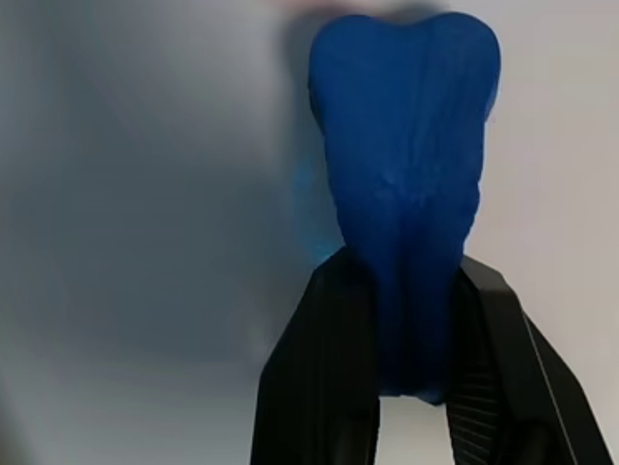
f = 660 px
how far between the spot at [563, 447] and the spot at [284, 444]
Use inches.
1.4 inches

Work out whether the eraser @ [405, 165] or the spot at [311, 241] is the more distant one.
The spot at [311, 241]

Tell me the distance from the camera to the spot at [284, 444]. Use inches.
3.1 inches

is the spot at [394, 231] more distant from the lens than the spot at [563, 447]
Yes

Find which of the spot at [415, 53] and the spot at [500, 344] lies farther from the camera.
The spot at [415, 53]

